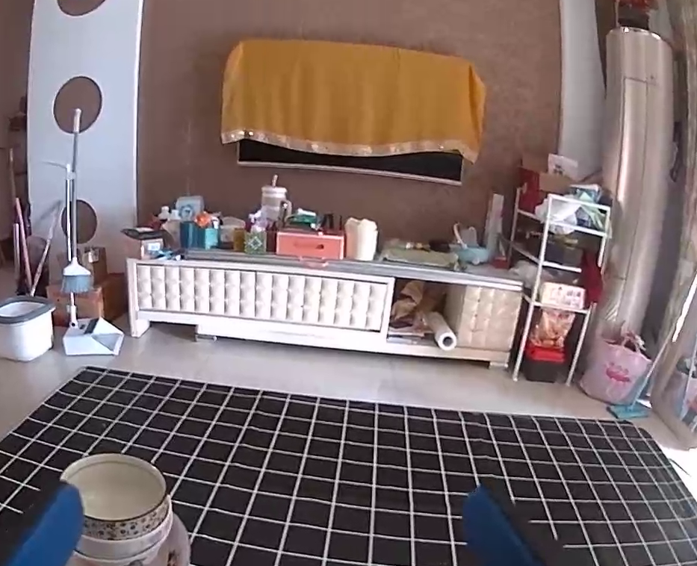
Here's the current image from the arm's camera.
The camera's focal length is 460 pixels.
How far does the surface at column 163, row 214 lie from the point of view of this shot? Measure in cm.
203.1 centimeters

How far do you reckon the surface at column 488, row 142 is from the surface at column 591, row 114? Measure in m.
0.613 meters

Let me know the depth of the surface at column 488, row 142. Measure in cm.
210.1 centimeters

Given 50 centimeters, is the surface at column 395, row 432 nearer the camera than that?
no

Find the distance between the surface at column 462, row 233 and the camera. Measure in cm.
213.0 centimeters

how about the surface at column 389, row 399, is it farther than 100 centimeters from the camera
yes

